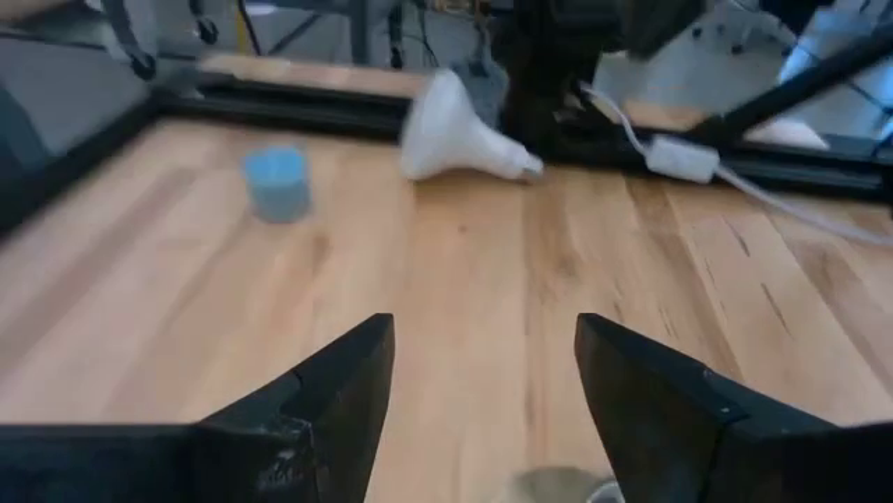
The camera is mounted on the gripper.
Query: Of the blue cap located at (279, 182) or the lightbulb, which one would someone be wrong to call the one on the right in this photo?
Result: the blue cap
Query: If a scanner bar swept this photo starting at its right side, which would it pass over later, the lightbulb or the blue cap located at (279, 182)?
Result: the blue cap
